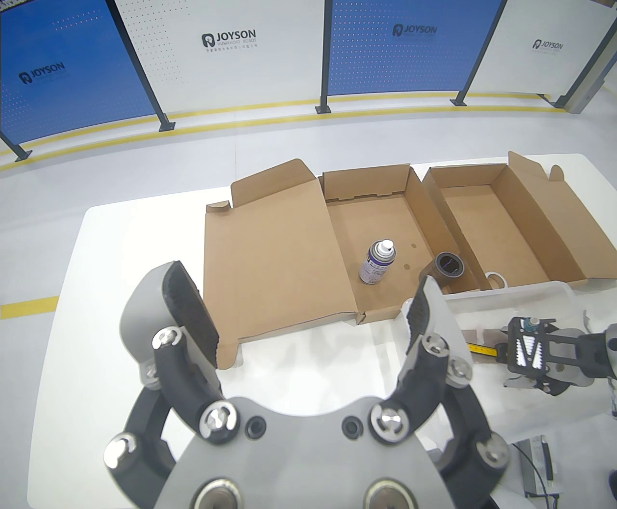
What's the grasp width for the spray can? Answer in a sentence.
The true width of the spray can is 1.6 in.
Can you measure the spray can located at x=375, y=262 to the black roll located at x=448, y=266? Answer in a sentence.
distance from the spray can to the black roll is roughly 5.7 in
